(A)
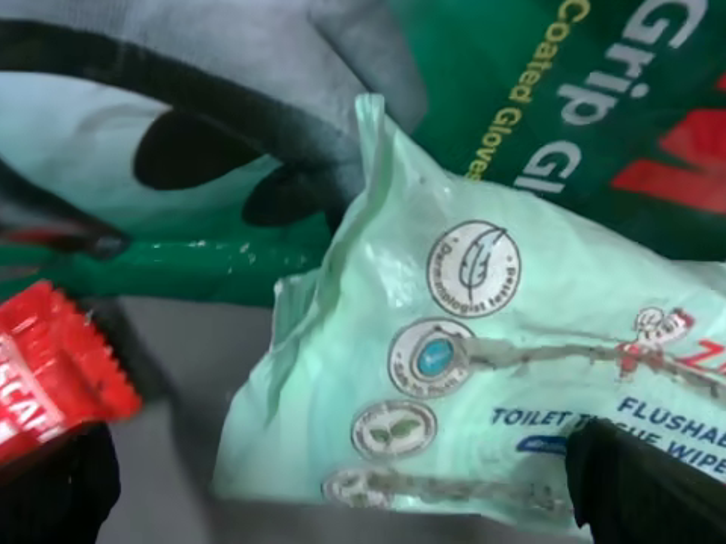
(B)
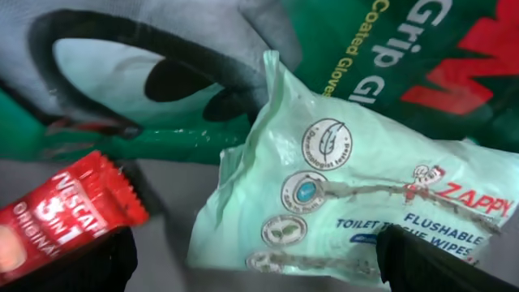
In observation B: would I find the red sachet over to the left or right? left
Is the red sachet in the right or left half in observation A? left
